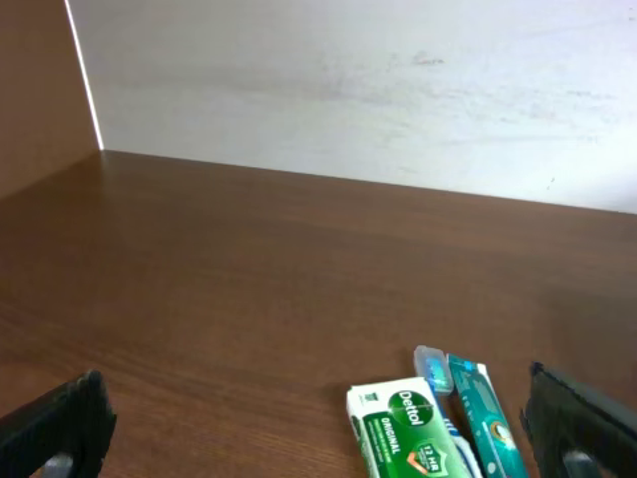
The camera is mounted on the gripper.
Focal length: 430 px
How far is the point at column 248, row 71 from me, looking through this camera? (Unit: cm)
About 62.7 centimetres.
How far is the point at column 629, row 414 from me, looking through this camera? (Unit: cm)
About 7.0 centimetres.
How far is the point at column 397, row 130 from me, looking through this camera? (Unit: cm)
About 60.4 centimetres.
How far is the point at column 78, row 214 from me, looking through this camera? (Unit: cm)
About 54.9 centimetres.
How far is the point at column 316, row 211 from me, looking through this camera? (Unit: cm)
About 55.9 centimetres.
